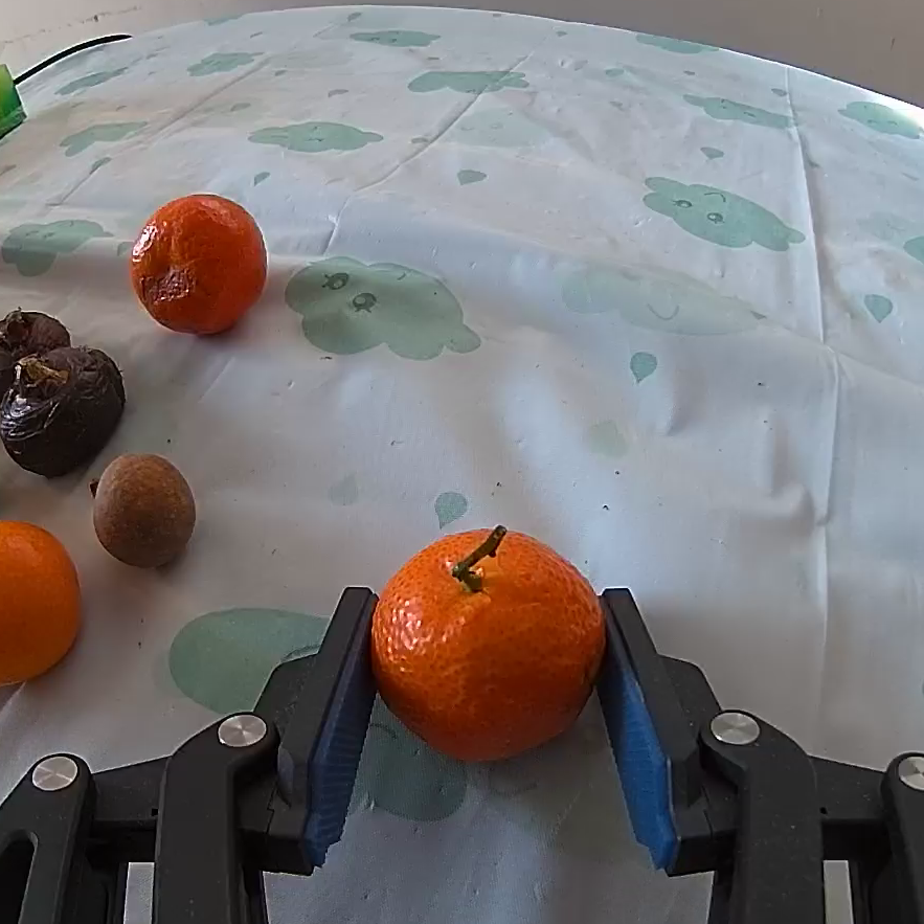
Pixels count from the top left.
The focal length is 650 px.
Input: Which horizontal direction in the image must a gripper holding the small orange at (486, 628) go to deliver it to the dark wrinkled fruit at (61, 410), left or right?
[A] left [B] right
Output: [A]
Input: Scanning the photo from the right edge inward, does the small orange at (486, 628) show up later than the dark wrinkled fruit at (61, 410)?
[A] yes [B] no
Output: [B]
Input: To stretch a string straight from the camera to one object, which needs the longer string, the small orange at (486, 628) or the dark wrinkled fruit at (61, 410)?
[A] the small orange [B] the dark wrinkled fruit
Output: [B]
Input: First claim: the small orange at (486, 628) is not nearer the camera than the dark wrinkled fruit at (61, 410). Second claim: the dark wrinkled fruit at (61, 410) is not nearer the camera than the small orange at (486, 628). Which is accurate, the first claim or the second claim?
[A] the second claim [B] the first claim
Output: [A]
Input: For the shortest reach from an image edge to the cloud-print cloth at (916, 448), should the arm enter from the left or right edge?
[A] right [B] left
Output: [A]
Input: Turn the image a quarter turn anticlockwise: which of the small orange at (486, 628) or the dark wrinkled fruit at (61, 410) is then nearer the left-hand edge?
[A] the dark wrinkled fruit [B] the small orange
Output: [A]
